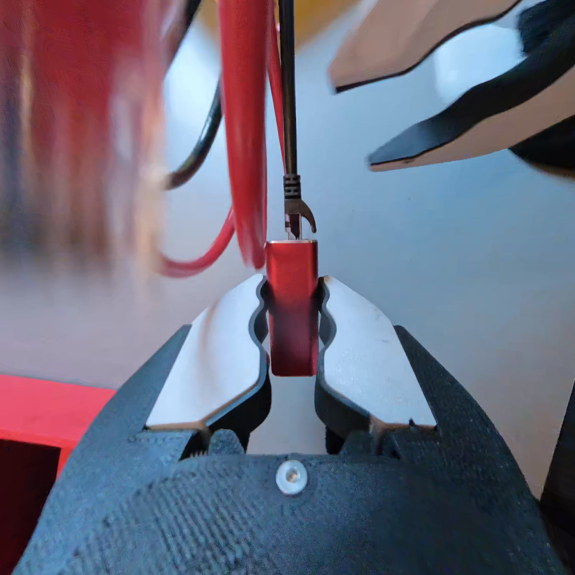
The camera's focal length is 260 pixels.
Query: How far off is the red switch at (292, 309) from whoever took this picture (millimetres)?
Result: 118 millimetres
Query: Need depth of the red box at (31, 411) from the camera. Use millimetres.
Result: 154 millimetres
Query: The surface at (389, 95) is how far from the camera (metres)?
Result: 0.243 metres
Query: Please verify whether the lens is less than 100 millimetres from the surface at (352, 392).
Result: yes
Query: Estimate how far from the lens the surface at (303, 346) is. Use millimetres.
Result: 118 millimetres
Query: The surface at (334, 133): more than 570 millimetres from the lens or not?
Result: no
